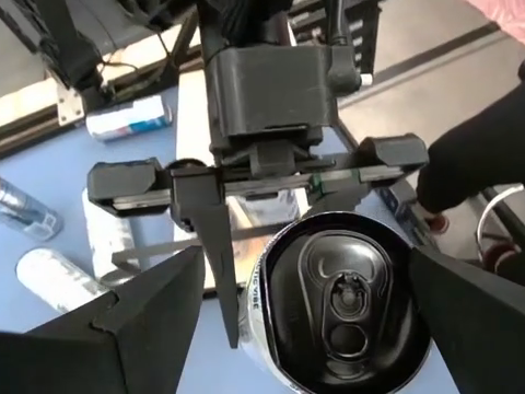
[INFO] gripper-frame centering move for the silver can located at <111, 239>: left by 0.238 m, then down by 0.160 m
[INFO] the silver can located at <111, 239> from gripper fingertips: 0.445 m
